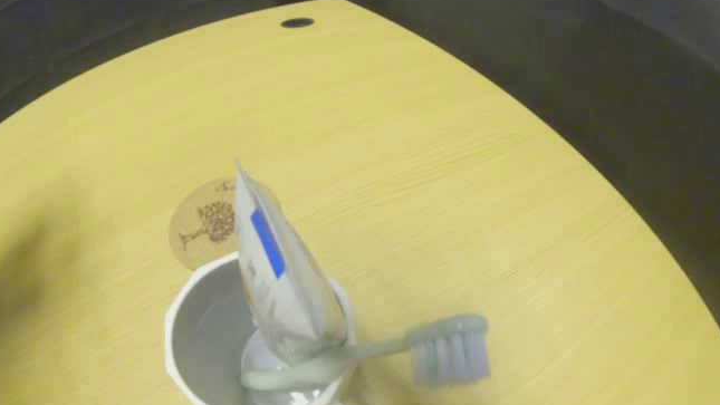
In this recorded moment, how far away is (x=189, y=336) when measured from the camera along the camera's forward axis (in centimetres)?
14.0

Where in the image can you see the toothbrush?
(384,348)

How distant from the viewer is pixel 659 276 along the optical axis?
0.246m

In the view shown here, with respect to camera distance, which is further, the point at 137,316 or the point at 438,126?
the point at 438,126

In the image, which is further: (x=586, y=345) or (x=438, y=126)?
(x=438, y=126)

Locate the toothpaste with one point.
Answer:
[279,278]

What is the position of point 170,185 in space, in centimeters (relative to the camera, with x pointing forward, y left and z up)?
(30.2, 17.5, 2.5)

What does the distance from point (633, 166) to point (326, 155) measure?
0.381m

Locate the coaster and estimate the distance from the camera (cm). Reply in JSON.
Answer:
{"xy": [205, 221], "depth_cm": 27.5}

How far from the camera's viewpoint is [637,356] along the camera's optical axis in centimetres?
19.8

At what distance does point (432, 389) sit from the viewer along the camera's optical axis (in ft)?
0.635

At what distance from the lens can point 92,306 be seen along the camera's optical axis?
0.227 m

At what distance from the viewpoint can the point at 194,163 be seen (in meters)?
0.318

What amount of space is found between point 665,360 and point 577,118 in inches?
14.61

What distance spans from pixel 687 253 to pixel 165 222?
0.584 meters

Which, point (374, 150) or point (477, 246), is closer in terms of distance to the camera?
point (477, 246)

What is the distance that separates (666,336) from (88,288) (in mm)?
507

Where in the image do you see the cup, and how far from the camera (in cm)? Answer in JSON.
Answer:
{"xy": [199, 328], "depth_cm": 15.0}

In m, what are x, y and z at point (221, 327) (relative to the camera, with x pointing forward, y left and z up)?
(0.168, 0.074, -0.071)

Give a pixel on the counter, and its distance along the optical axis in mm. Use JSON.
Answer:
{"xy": [452, 171], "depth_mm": 310}

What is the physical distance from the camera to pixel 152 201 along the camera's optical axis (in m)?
0.291

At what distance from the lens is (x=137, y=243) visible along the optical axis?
0.264 metres
